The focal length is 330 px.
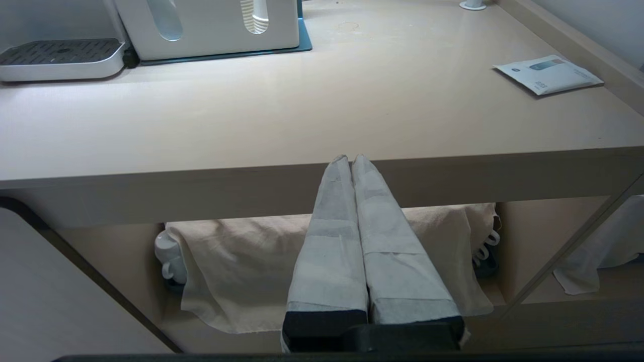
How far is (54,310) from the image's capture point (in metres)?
0.590

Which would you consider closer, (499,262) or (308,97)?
(308,97)

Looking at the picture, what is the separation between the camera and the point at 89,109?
18.19 inches

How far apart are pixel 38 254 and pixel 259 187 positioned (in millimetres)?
343

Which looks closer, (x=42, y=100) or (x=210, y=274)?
(x=42, y=100)

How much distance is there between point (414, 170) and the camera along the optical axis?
39.2cm

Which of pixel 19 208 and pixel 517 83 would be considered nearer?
pixel 19 208

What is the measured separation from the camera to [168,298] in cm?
75.7

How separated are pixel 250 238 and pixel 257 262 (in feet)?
0.201

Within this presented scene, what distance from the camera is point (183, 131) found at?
420 millimetres

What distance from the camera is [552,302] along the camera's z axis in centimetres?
76.7

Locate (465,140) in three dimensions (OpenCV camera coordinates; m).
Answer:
(0.175, -0.055, 0.401)

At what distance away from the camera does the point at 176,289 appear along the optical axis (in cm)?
75.6

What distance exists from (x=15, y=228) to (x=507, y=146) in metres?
0.621

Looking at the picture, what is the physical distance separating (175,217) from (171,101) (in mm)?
172

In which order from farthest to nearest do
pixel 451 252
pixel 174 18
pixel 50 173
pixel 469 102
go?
pixel 451 252 → pixel 174 18 → pixel 469 102 → pixel 50 173

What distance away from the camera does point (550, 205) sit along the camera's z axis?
598 millimetres

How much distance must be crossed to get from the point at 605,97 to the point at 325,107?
0.397 m

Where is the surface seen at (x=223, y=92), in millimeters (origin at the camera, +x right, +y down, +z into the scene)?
(-148, -137, 485)

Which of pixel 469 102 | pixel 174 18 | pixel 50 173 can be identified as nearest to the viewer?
pixel 50 173

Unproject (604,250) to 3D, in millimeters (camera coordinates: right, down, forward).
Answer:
(643, 149, 743)

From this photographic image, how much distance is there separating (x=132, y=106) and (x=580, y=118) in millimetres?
612

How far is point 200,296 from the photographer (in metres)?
0.736
